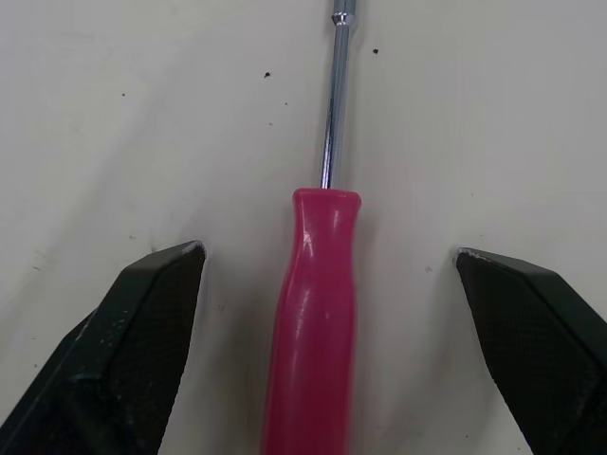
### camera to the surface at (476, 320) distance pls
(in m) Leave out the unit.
0.089

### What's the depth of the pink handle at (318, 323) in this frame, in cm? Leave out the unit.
8.5

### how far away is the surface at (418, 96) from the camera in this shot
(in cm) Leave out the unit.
11.2

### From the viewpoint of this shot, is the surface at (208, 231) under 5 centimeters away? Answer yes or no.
No

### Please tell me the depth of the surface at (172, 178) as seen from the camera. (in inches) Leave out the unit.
4.4

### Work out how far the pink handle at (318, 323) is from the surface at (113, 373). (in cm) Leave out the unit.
4.3

